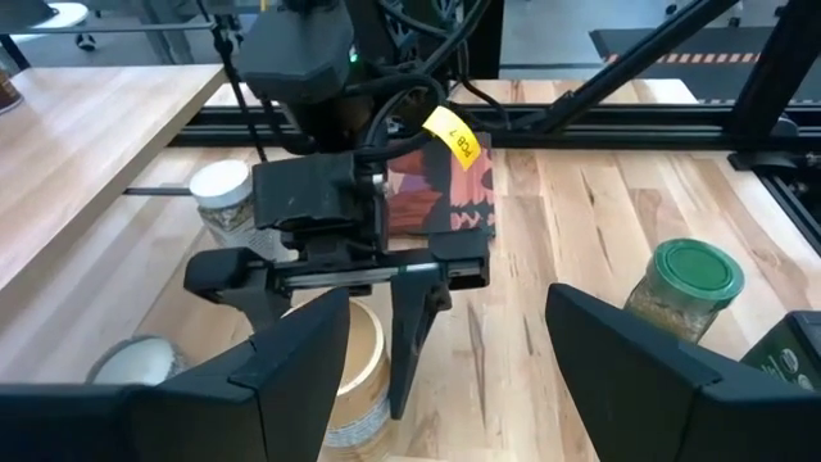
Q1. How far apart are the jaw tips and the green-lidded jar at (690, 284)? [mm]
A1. Something like 176 mm.

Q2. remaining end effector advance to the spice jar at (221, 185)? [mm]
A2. Something like 201 mm.

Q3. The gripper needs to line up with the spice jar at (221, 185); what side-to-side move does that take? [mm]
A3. That's 152 mm to the left.

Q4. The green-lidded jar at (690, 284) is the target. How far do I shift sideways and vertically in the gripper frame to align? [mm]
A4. Move the gripper 137 mm to the right and 44 mm down.

